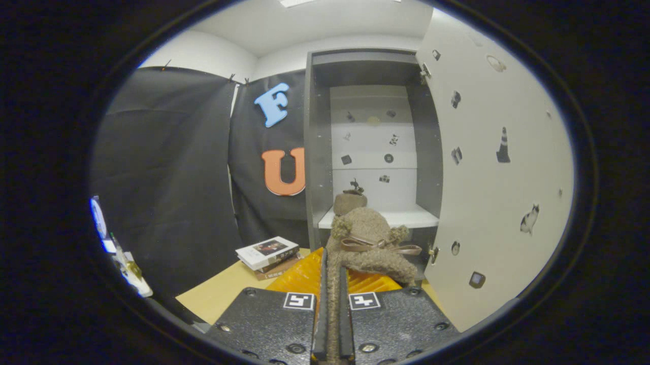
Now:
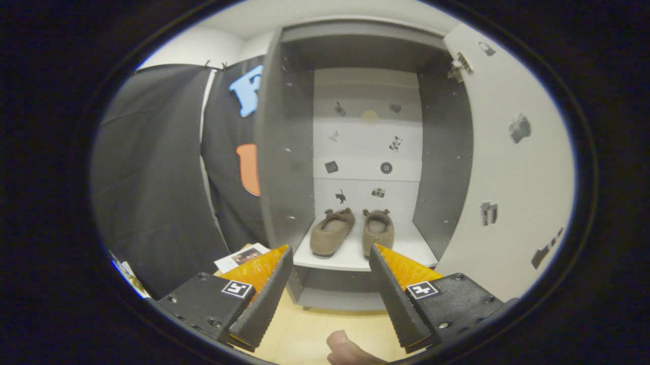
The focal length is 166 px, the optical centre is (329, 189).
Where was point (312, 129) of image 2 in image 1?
[330, 132]
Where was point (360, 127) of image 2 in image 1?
[366, 129]
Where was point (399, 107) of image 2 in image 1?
[394, 112]
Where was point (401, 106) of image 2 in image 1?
[396, 112]
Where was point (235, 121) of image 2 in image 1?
[260, 131]
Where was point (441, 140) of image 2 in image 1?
[424, 130]
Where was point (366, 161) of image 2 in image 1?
[373, 154]
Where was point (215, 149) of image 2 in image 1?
[241, 154]
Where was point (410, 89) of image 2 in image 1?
[401, 98]
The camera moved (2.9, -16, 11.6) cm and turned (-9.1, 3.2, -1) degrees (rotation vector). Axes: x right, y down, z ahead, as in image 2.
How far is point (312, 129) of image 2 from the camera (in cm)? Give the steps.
Same point in image 1: (330, 132)
Lens distortion: too large to triangulate
Depth ≈ 47.9 cm
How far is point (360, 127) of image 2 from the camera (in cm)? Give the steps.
Same point in image 1: (366, 129)
Lens distortion: too large to triangulate
Depth ≈ 47.1 cm
